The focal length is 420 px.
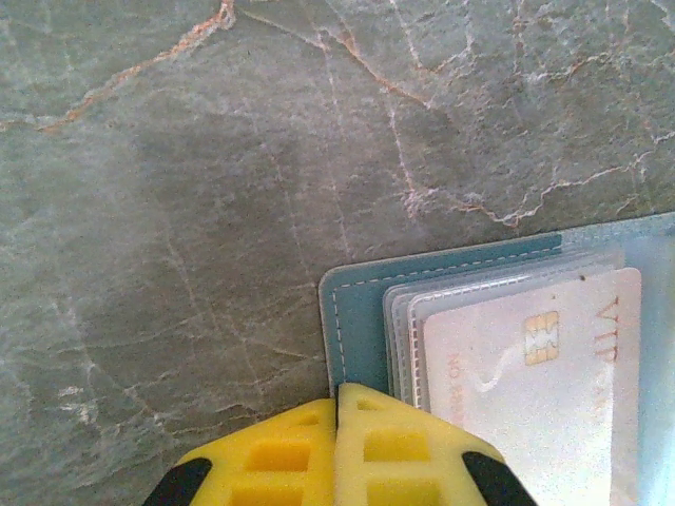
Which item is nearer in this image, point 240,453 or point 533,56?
point 240,453

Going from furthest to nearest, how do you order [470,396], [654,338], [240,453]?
[654,338] > [470,396] > [240,453]

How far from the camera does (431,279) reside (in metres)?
0.093

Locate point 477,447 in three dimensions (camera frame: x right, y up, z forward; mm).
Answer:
(23, -30, 65)

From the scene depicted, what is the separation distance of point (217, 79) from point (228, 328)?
0.160ft

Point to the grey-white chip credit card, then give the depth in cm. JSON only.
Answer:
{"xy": [527, 401], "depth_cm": 9.3}

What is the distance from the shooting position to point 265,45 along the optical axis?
0.255 ft

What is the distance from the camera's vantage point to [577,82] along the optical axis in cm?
9.6

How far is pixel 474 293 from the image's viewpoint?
87mm

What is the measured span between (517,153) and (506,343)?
1.70 inches

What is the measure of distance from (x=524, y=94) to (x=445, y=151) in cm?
2.3

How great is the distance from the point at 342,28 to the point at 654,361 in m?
0.116

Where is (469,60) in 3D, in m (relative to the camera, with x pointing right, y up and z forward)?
(0.029, 0.041, 0.088)

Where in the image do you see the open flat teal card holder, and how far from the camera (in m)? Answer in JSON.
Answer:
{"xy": [358, 317], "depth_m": 0.092}

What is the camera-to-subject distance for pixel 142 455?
86 millimetres

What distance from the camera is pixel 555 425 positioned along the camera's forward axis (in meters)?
0.097

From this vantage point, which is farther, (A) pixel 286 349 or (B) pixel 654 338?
(B) pixel 654 338

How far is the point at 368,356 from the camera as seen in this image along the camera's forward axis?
9.3cm

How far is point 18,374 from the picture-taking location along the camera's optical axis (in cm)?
7.7
